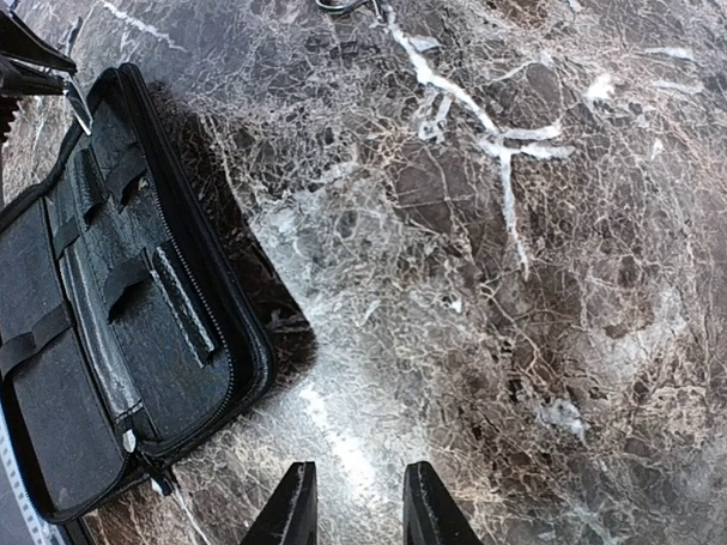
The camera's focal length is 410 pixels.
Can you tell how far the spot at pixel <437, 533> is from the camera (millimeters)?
roughly 63 mm

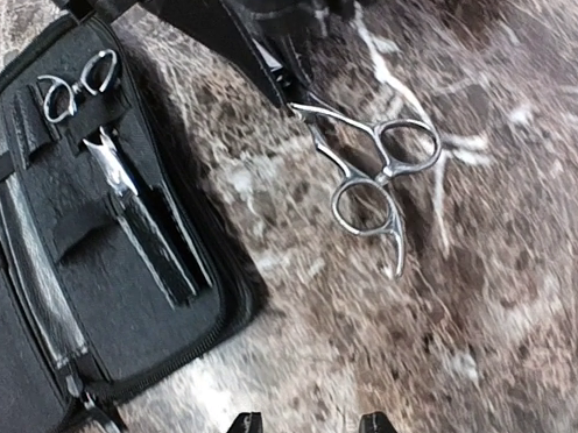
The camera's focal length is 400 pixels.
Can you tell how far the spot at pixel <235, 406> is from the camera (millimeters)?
roughly 169 mm

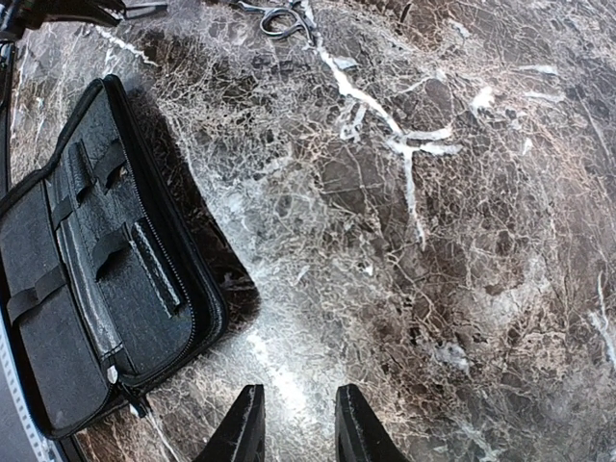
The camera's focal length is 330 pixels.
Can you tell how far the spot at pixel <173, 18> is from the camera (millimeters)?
roughly 216 mm

